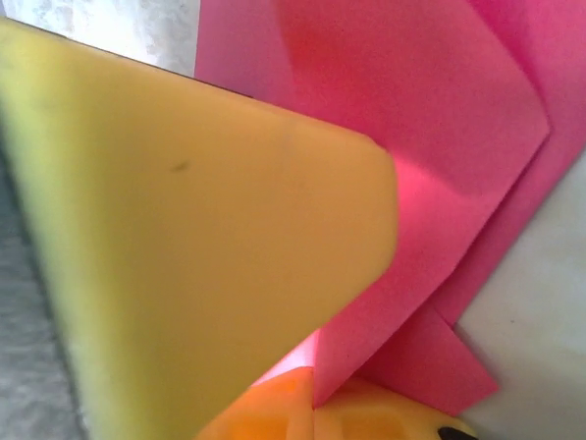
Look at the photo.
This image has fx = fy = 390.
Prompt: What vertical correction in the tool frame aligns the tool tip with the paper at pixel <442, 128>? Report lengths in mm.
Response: Up by 63 mm.

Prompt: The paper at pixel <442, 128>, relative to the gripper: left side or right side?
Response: Right.

